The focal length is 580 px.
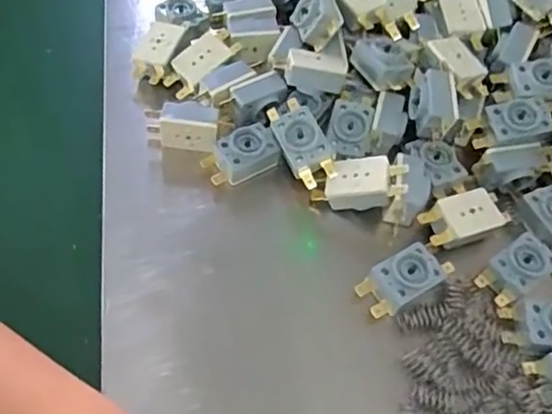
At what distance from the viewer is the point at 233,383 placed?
0.31m

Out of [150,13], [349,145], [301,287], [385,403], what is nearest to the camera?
[385,403]

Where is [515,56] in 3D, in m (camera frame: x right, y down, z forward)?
(0.163, -0.103, 0.408)

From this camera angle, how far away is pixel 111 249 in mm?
349

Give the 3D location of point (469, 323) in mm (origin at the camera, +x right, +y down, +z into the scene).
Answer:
(108, 65, 332)

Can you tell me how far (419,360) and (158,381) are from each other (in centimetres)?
14.0

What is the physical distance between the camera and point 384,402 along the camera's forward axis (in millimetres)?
311

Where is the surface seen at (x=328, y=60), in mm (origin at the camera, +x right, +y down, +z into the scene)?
(35, -97, 390)

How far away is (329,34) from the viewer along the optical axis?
0.41m

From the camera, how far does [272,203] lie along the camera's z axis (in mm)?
373

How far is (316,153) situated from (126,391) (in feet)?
0.58

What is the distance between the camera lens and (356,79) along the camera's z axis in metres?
0.40

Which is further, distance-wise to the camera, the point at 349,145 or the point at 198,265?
the point at 349,145

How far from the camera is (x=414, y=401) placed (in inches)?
12.12

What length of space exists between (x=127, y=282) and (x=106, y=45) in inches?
7.99

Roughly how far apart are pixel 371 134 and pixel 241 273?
0.414 ft

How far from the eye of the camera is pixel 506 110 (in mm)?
383

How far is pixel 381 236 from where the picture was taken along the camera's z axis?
374mm

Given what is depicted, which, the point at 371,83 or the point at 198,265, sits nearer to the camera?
the point at 198,265

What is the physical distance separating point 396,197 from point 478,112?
0.308ft

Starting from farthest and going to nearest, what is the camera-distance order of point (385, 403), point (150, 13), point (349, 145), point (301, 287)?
point (150, 13) > point (349, 145) > point (301, 287) > point (385, 403)

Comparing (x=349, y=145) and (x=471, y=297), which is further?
(x=349, y=145)

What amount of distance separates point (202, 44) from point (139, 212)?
130 mm
